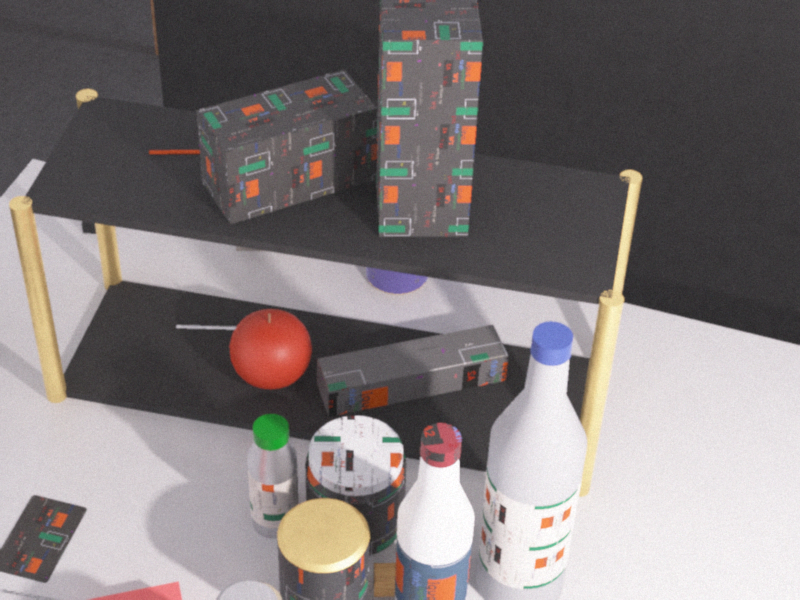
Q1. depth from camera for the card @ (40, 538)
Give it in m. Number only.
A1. 1.33

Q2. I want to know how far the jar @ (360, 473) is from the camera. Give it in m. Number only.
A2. 1.27

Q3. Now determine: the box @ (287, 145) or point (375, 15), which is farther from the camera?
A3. point (375, 15)

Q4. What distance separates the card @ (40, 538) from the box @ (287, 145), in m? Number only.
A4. 0.41

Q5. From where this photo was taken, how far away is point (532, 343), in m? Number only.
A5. 1.11

